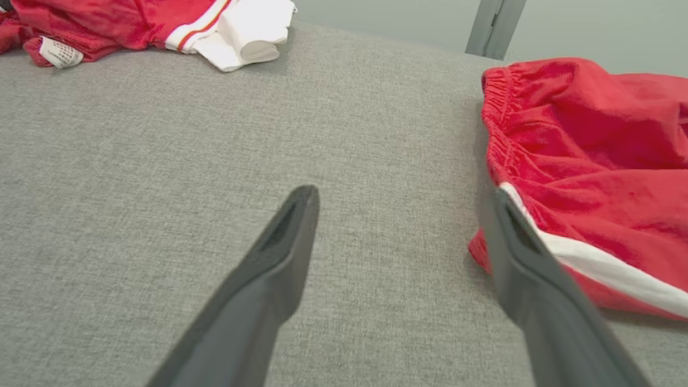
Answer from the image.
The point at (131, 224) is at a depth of 199 millimetres.
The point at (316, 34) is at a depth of 391 millimetres.
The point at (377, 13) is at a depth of 678 millimetres.
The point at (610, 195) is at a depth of 201 millimetres.
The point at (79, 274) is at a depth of 180 millimetres.
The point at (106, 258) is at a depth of 186 millimetres.
